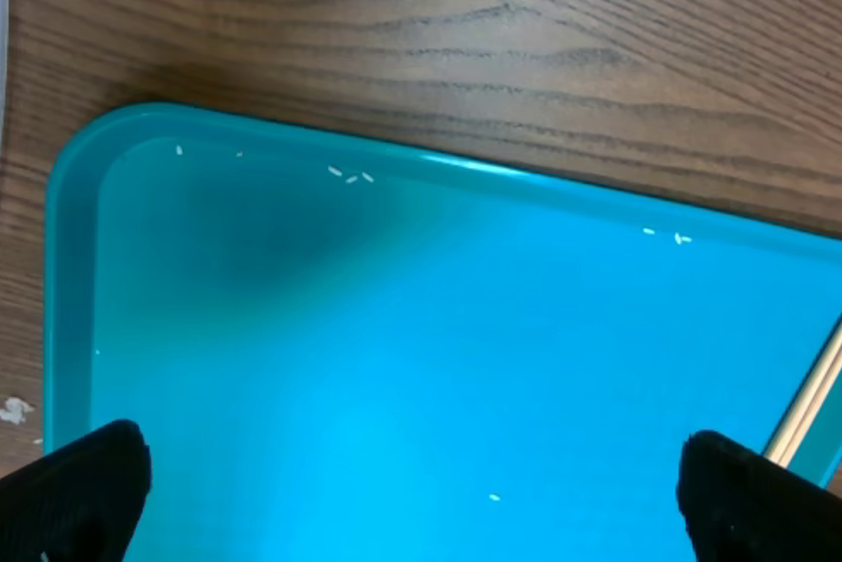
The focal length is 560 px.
[INFO] range to the teal tray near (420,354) from gripper tips: 7.1 inches.
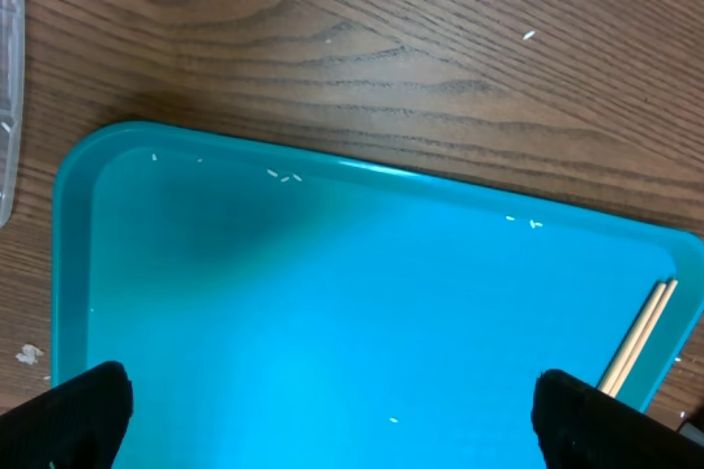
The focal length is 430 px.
[INFO] range to the teal tray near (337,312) from gripper tips: 7.1 inches.
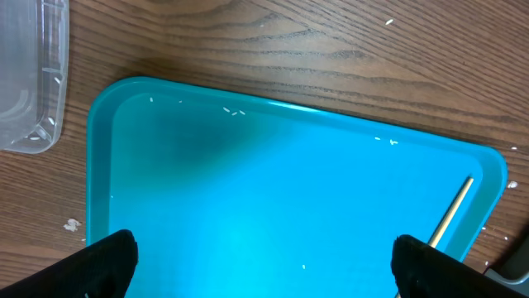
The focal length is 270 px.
[INFO] range to the teal tray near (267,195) from gripper tips: 7.0 inches.
